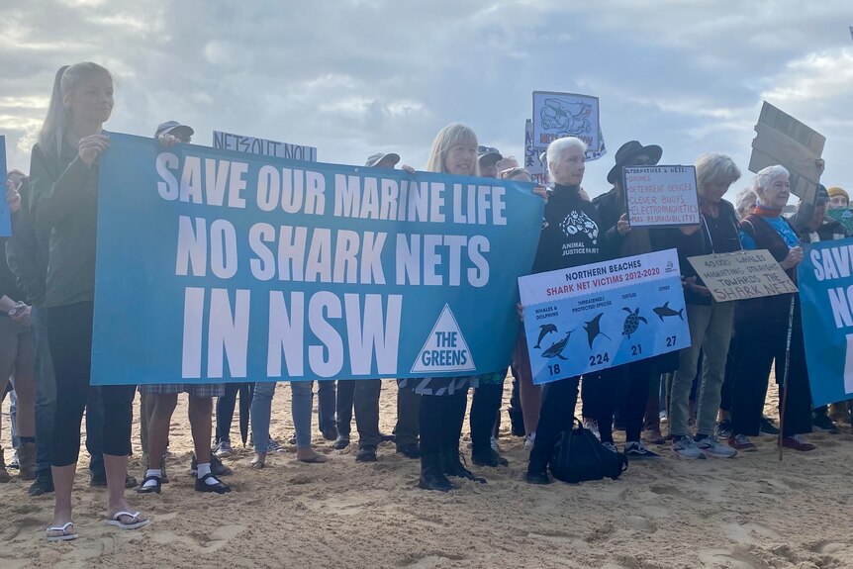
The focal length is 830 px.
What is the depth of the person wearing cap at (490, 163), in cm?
647.7
